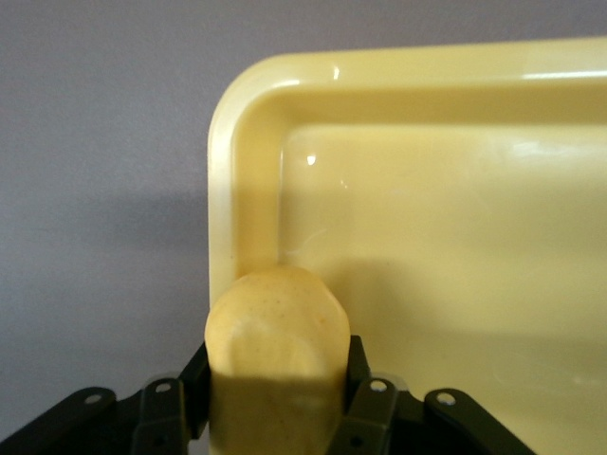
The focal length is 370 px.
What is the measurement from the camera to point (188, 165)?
0.667 feet

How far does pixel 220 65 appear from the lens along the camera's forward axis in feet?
0.620

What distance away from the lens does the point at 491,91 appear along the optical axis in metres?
0.145

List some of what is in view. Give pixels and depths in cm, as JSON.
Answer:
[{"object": "tray", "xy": [455, 237], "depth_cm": 16.7}, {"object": "pale yellow potato", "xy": [277, 341], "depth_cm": 13.0}]

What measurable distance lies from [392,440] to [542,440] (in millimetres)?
119

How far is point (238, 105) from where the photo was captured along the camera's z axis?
0.169 m

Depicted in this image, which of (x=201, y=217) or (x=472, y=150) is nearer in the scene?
(x=472, y=150)

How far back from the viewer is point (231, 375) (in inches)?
5.13

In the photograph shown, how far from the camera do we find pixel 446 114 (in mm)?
157

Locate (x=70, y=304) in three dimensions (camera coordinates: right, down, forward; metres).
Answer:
(-0.159, 0.049, 0.246)

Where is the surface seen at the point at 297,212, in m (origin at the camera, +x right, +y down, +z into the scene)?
(-0.005, -0.010, 0.189)

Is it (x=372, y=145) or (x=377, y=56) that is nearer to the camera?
(x=377, y=56)

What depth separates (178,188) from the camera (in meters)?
0.207

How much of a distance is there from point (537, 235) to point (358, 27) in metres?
0.123

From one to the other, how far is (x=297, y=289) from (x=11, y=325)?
0.250 m

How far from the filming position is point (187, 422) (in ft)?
0.355

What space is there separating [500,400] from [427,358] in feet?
0.129
